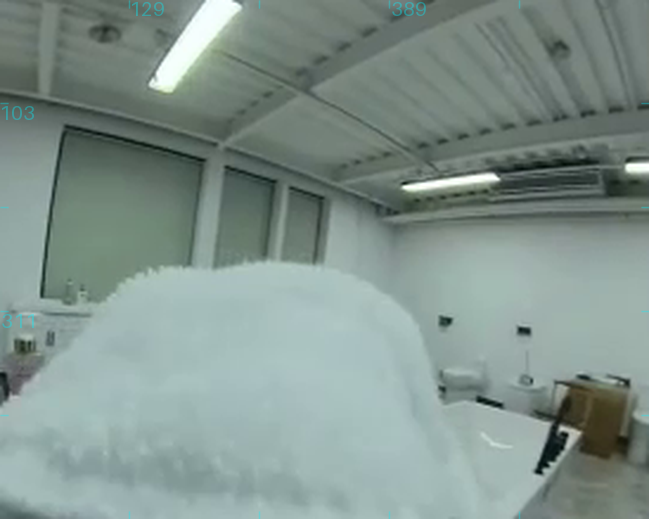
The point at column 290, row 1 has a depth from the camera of 2.1m.
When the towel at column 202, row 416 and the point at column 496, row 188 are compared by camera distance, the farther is the point at column 496, row 188.
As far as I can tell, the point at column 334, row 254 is 5.4m from the camera.
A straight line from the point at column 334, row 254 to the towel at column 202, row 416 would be 5.3m long.
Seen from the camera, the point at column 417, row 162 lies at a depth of 4.0m.
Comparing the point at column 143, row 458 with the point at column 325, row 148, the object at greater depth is the point at column 325, row 148.
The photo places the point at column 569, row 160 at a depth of 3.7m.
